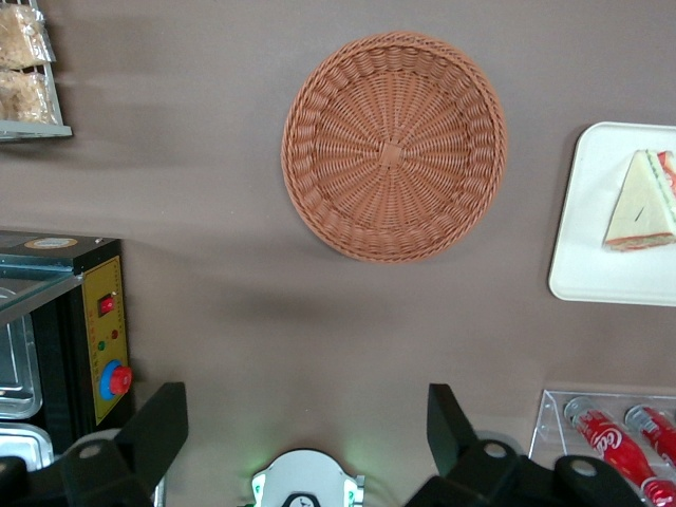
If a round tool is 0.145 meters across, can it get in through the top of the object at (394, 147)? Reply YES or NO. YES
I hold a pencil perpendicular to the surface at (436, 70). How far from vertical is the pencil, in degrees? 62
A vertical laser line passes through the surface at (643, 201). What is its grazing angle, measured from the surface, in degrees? 5
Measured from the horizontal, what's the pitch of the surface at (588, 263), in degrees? 1
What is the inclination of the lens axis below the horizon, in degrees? 75
